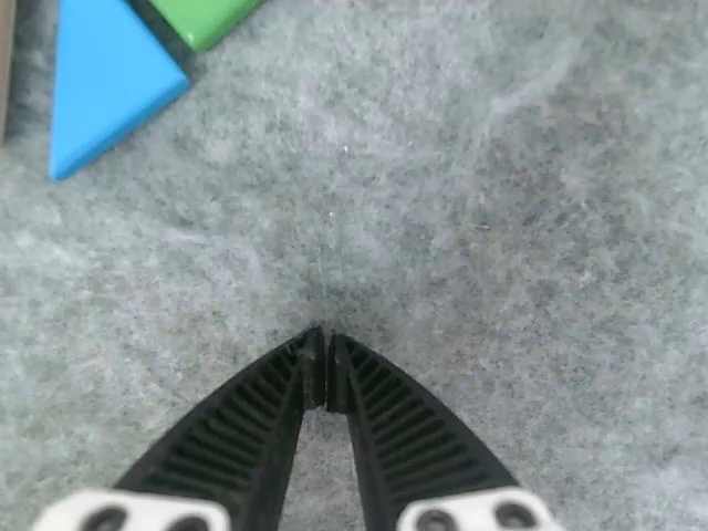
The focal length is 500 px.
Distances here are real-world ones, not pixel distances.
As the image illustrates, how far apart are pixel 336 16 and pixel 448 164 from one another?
41 millimetres

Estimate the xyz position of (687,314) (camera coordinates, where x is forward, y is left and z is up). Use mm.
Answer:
(131, -84, -13)

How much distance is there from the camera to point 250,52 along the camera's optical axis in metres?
0.110

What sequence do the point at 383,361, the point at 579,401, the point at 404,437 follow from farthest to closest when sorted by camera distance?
the point at 579,401 > the point at 383,361 > the point at 404,437

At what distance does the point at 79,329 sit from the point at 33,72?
5.7 cm

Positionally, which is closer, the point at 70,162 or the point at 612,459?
the point at 70,162

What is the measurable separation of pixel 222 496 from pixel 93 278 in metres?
0.064

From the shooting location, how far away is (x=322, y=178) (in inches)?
4.57

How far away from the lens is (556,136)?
4.71 inches

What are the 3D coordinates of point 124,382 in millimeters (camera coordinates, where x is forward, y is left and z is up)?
(119, 57, -28)

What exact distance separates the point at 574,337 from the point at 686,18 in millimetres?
81

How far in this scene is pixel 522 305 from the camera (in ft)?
0.412

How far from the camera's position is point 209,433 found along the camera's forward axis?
90 millimetres

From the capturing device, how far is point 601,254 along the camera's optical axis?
0.412 feet

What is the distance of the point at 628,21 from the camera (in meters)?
0.117

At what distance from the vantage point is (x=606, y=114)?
0.120 metres

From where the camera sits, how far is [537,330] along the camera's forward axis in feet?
0.417

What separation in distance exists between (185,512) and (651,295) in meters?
0.118

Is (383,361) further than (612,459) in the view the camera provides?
No

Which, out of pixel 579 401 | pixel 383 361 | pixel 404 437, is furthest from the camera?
pixel 579 401

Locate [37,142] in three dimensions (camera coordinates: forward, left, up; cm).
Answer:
(10.8, 7.1, 2.7)

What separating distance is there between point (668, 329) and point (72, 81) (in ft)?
0.495

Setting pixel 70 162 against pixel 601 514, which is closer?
pixel 70 162
